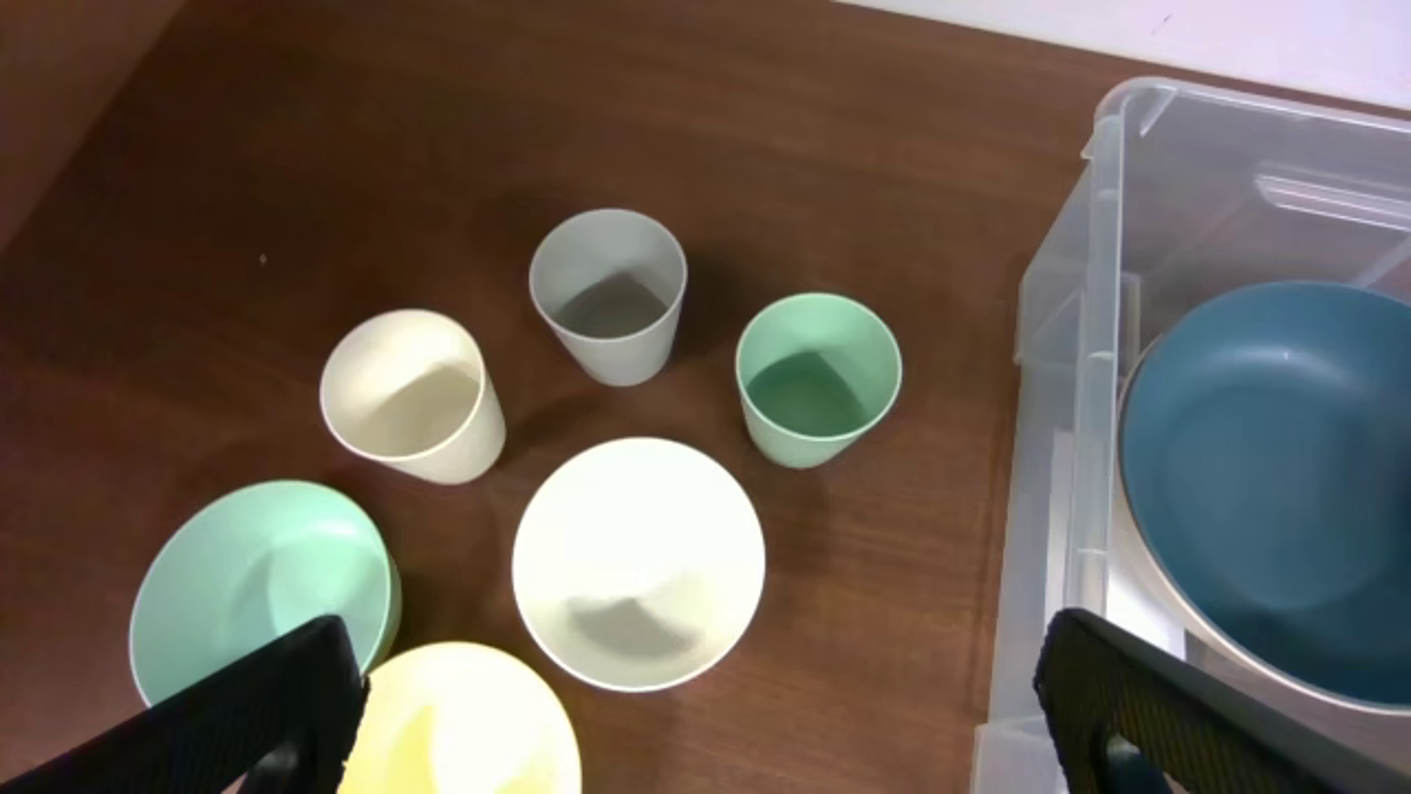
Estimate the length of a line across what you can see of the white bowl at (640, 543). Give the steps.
True size: about 12.1 cm
Edge pixels: (512, 565), (763, 565)
Size in pixels = 763 - 512 = 251 px
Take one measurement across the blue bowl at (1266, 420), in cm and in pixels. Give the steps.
True size: about 19.2 cm
Edge pixels: (1265, 285), (1265, 667)
Size in pixels = 667 - 285 = 382 px
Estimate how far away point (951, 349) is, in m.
0.436
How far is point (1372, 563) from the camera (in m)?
0.369
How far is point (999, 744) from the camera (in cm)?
32.6
